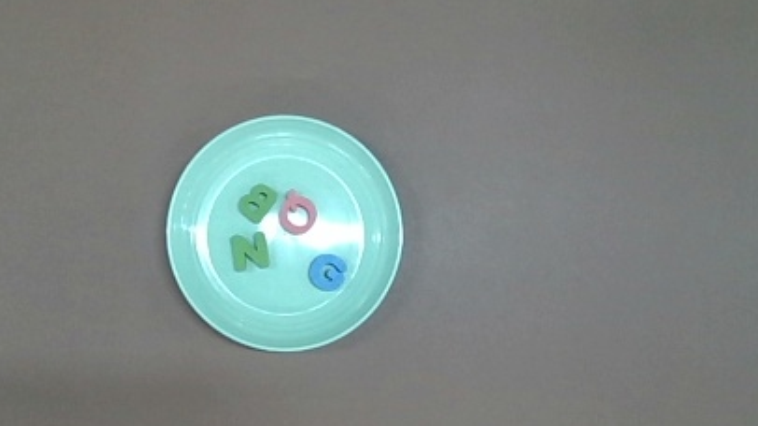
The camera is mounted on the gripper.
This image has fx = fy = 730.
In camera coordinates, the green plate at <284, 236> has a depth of 25 inches.
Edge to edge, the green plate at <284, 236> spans 8 inches.
